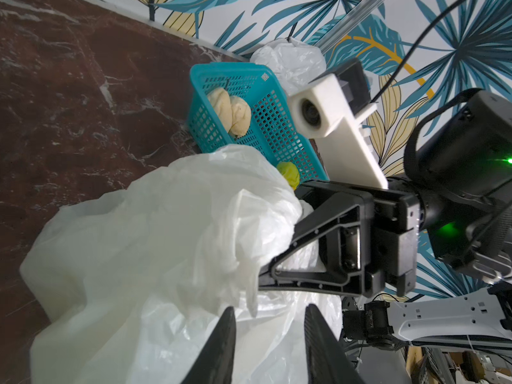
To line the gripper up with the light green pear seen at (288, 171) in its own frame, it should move 4.3 centimeters to the right and 10.5 centimeters down.
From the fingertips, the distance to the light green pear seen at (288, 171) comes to 43.3 centimeters.
